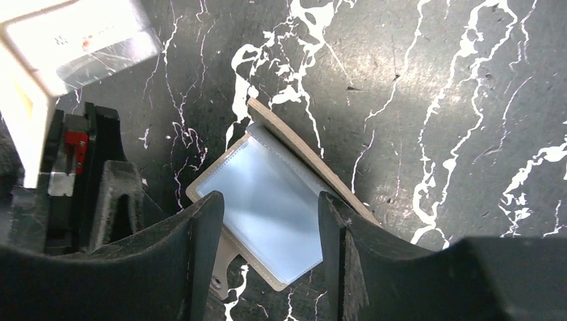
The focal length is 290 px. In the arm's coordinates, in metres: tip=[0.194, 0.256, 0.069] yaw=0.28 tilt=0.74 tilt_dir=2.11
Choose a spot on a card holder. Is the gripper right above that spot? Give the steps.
Card holder: at (267, 207)
Going straight down, the gripper lands at: (288, 178)
Gap right in the picture ≈ -0.015 m
Gap up in the picture ≈ -0.022 m
Picture right, in the arm's axes = (cos(yaw), sin(yaw)) = (cos(0.28), sin(0.28)) = (0.961, 0.276)
Picture up, in the arm's axes = (-sin(yaw), cos(yaw)) = (-0.276, 0.961)
Move = gap right * picture right + gap up * picture up = -0.015 * (0.961, 0.276) + (-0.022) * (-0.276, 0.961) = (-0.008, -0.025) m
Goal = tip + move = (0.194, 0.256) + (-0.008, -0.025) = (0.186, 0.231) m
Length of the move = sqrt((-0.008)^2 + (-0.025)^2) = 0.026 m
Lined up (within 0.02 m)? 0.026 >= 0.02, so no
